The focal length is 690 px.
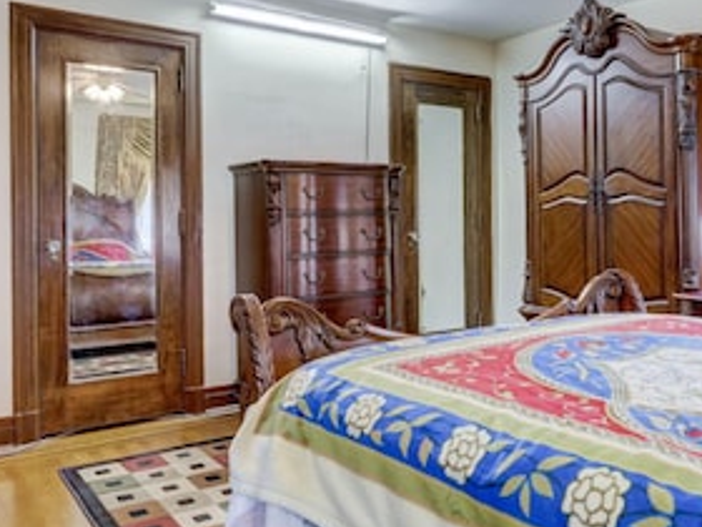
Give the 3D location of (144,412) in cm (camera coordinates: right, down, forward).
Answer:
(-114, 83, 402)

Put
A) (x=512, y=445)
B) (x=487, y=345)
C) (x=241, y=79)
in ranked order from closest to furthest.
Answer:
(x=512, y=445), (x=487, y=345), (x=241, y=79)

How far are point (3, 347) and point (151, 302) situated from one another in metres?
0.76

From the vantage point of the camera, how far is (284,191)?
397 cm

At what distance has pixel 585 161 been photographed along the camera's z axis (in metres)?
3.75

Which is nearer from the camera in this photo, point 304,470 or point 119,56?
point 304,470

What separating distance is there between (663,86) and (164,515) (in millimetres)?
2954

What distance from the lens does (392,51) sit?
4.79 m

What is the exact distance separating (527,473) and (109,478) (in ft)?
8.41

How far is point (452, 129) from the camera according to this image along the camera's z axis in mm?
5213

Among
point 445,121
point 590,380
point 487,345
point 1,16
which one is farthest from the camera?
point 445,121

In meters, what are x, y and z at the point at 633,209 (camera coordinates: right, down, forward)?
(1.48, -0.29, 3.47)

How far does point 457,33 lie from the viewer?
5054 millimetres

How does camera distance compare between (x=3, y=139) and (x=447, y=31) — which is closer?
(x=3, y=139)

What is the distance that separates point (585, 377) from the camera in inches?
58.2

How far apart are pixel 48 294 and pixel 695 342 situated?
3.17 m

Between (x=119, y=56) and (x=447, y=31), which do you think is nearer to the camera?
(x=119, y=56)

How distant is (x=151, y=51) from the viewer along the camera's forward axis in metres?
3.97

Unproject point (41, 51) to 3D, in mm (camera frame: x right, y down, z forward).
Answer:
(-1599, -1116, 3685)

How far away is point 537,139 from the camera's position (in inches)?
162

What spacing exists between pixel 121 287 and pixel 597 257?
8.69ft

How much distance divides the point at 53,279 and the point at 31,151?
2.21ft

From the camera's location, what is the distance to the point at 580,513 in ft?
3.16
